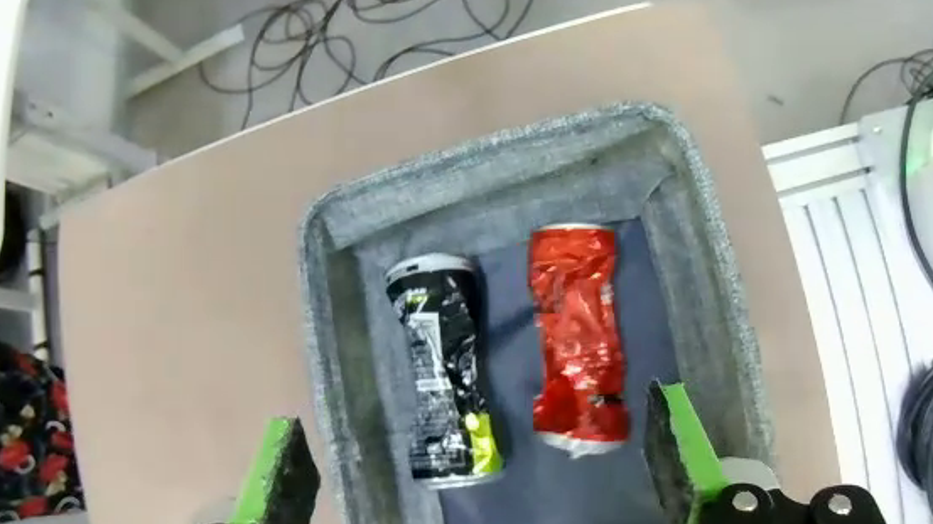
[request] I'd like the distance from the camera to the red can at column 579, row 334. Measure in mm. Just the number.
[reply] 326
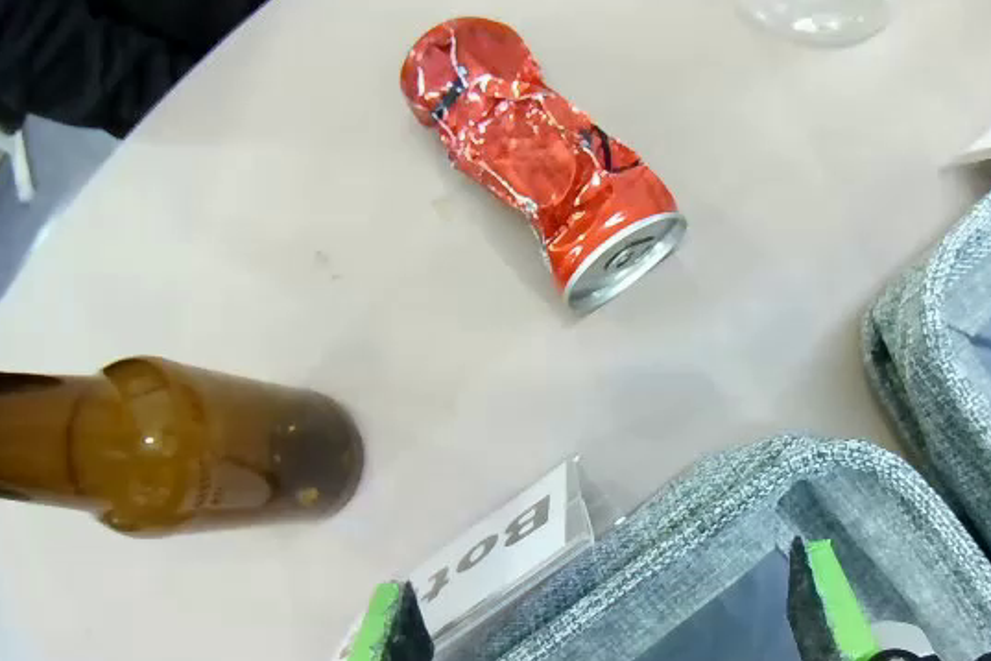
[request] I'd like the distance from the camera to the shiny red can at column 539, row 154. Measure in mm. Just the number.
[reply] 222
